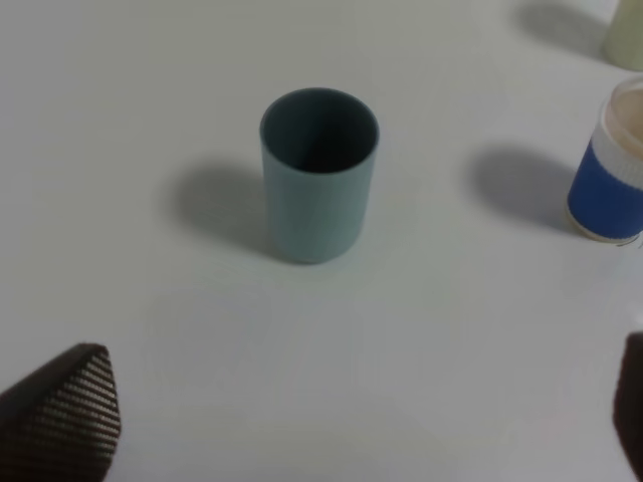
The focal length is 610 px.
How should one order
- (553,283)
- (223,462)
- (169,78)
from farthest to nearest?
(169,78) → (553,283) → (223,462)

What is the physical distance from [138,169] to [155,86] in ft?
0.307

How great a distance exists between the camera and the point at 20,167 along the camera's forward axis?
43.9 cm

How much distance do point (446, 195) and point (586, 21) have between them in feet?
0.908

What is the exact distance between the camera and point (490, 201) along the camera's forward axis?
0.433 m

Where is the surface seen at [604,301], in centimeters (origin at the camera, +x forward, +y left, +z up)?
(38.3, -17.6, -4.0)

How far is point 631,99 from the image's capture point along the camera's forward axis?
0.364 metres

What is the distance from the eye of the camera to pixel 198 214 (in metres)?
0.417

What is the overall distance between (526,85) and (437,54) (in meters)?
0.081

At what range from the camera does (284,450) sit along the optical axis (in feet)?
1.038

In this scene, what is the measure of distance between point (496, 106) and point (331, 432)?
0.306m

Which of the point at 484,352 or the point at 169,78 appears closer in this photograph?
the point at 484,352

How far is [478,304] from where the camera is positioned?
0.378 meters

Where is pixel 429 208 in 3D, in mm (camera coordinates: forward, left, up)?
(427, -76, 20)

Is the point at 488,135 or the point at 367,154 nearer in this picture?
the point at 367,154

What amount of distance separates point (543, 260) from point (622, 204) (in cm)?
5.8

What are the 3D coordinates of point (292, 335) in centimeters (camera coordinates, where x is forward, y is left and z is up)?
(36.0, 1.6, -5.8)

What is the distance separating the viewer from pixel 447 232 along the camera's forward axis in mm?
414

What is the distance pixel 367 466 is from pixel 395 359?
0.063m

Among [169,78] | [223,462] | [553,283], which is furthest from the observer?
[169,78]

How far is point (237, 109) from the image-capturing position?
48.5 centimetres

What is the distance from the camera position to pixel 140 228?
407 mm

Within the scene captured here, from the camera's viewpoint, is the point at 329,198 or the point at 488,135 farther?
the point at 488,135
